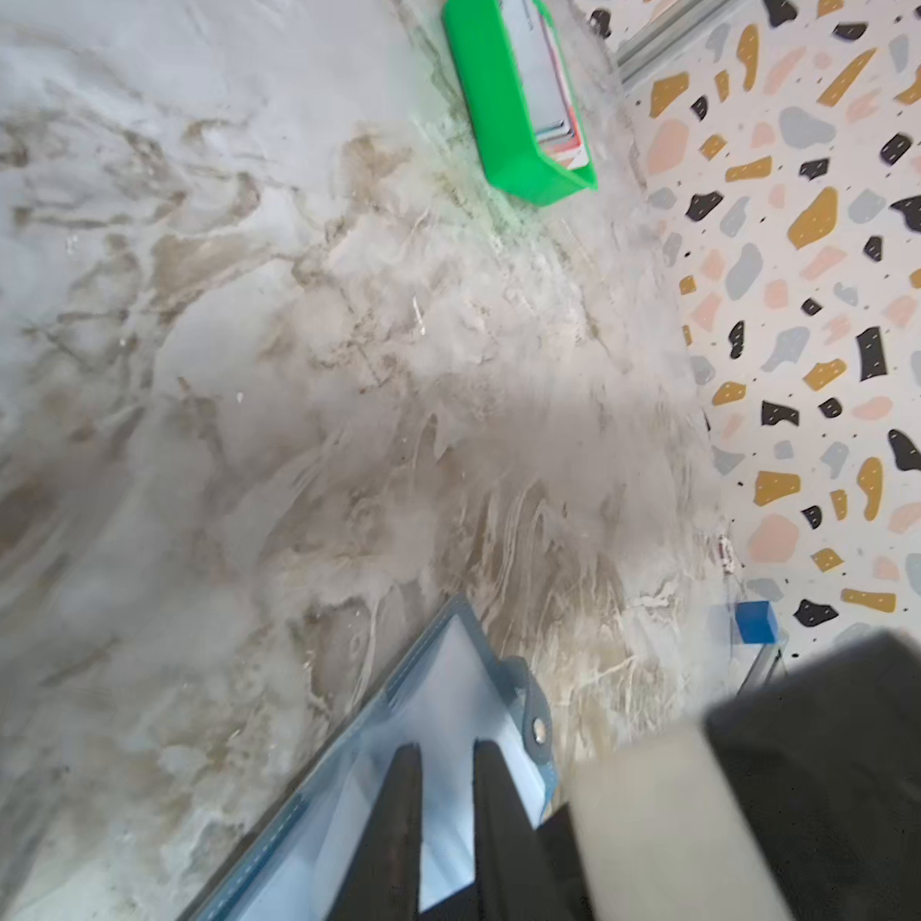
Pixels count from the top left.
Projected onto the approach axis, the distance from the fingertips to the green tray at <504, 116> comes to 0.316 meters.
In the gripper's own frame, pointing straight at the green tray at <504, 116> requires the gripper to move up.
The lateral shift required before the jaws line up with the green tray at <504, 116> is 0.035 meters right.
